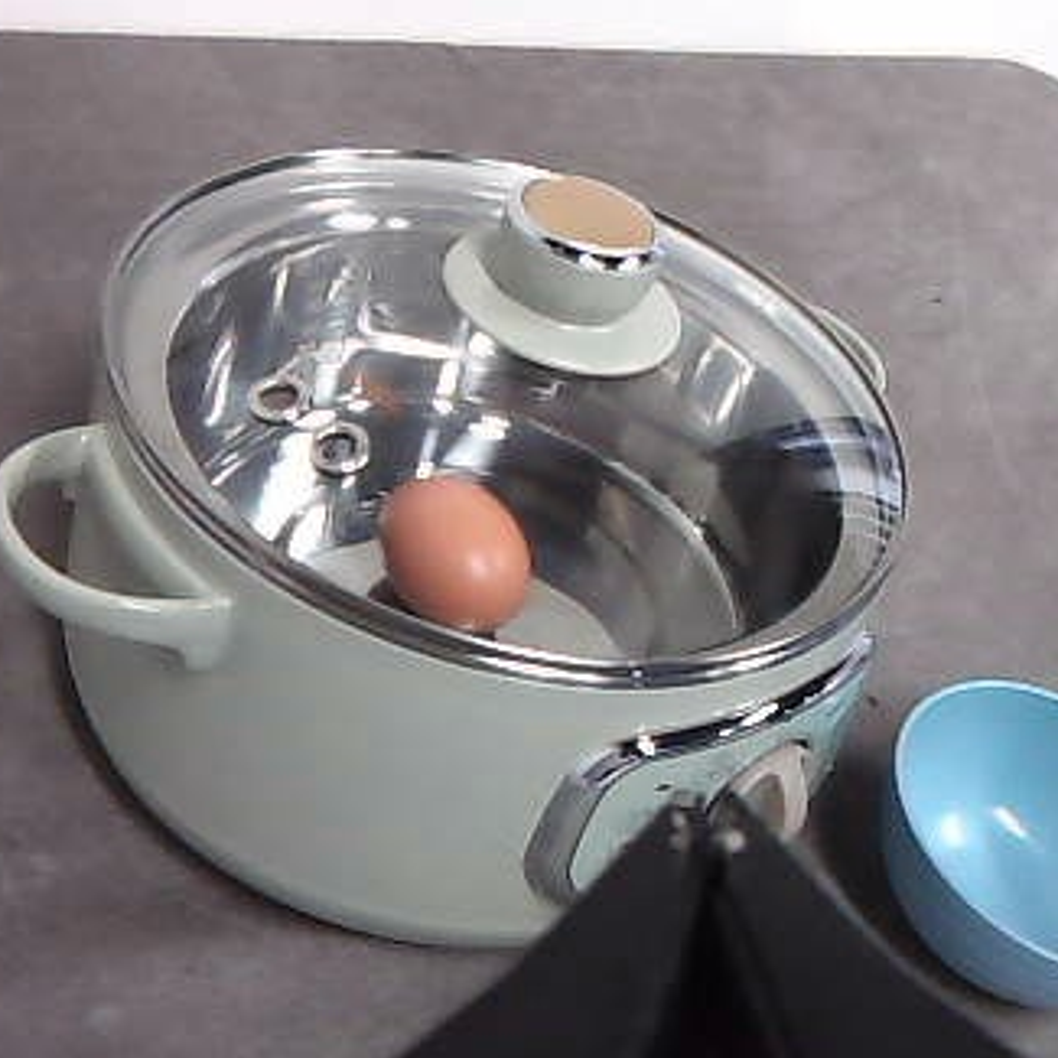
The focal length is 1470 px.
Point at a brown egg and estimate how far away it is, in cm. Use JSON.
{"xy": [460, 564], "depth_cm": 46.3}
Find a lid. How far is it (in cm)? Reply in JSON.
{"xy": [336, 327], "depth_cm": 46.4}
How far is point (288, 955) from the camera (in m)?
0.431
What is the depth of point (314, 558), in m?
0.480
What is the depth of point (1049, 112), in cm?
116.8
